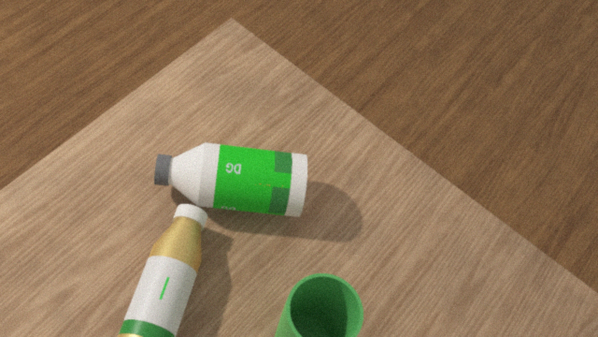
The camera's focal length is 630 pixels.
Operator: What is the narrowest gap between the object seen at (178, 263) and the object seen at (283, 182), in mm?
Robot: 7 millimetres
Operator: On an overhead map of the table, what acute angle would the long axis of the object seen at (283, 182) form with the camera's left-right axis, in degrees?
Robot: 2 degrees
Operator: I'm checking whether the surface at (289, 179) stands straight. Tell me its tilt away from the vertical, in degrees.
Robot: 69 degrees
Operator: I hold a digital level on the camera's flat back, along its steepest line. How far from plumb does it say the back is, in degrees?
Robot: 58 degrees
